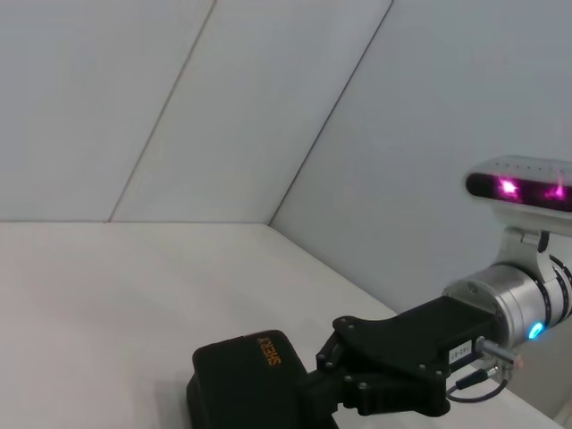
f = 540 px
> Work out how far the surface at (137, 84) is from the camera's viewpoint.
Approximately 49.8 cm.
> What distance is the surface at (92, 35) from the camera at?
Approximately 42.7 cm.
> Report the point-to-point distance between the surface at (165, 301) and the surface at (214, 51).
Approximately 25.2 cm.
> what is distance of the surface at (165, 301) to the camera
Approximately 49.5 cm.
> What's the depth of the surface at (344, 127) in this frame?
Approximately 88.0 cm.
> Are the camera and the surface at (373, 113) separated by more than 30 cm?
Yes.
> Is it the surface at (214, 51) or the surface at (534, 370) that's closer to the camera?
The surface at (214, 51).
